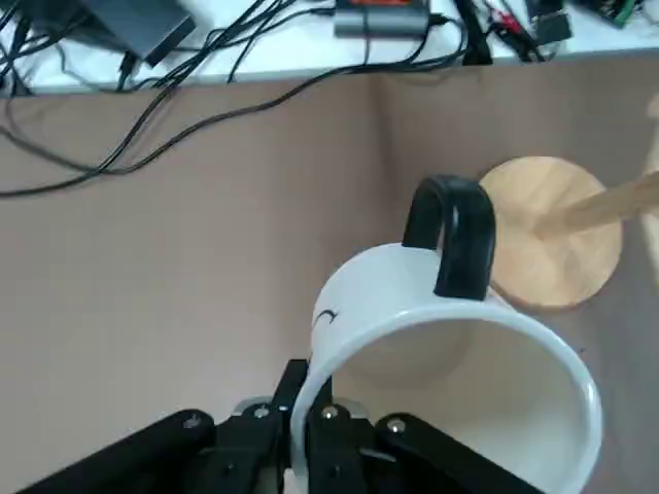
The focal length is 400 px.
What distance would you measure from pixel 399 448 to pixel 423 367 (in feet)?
0.322

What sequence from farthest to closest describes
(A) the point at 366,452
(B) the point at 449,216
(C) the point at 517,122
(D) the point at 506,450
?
(C) the point at 517,122 → (D) the point at 506,450 → (B) the point at 449,216 → (A) the point at 366,452

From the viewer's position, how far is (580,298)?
1.222 feet

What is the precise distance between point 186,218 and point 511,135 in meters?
0.335

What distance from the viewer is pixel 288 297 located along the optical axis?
38.0cm

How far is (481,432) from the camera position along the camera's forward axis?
163 millimetres

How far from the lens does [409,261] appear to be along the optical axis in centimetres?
13.9

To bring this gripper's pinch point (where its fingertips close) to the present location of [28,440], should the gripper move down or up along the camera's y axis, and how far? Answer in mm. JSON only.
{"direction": "down", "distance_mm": 120}

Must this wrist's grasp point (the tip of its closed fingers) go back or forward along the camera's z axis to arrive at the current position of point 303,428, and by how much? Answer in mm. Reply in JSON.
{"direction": "back", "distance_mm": 39}

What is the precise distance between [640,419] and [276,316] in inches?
13.98

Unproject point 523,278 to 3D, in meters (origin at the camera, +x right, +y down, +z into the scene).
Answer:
(0.180, 0.024, 0.372)

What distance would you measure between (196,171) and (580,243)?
0.378m

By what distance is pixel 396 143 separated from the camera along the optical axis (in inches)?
15.79

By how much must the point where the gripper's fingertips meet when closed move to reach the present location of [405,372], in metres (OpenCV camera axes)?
(0.044, 0.007, 0.037)

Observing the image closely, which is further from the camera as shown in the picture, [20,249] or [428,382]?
[20,249]

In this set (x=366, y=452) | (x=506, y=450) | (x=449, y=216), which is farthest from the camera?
(x=506, y=450)

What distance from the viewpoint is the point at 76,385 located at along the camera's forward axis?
36.6 cm

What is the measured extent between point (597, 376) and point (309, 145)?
0.356m

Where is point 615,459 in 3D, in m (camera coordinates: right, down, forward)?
(0.262, 0.191, 0.366)

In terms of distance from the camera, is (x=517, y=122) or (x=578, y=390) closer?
(x=578, y=390)

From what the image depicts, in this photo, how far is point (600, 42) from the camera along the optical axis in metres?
0.421

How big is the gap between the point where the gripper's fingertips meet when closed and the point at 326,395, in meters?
0.036

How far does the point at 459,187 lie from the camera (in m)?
0.116

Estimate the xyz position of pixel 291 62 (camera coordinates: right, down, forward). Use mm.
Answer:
(-41, -196, 410)

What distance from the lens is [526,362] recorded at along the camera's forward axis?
0.146 metres

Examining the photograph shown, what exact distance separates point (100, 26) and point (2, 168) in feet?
0.556
